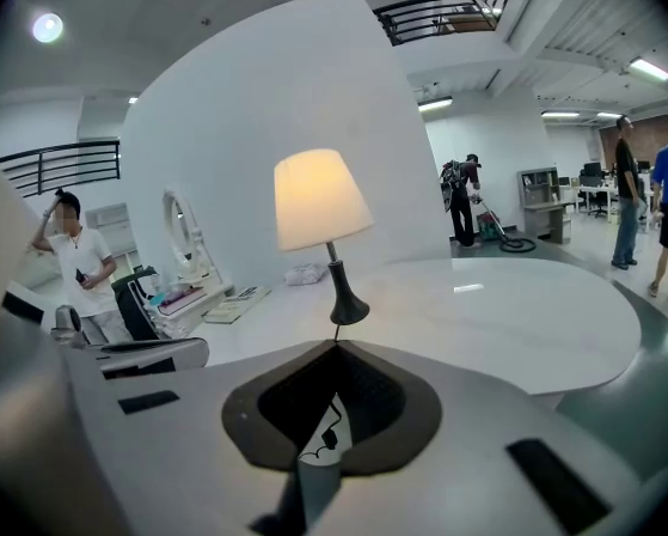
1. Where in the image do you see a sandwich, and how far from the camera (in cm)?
This photo doesn't show any sandwich.
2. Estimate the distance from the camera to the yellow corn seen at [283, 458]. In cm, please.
The camera can't see the yellow corn from here.
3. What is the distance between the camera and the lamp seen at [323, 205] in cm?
In camera coordinates, the lamp seen at [323, 205] has a depth of 29.5 cm.
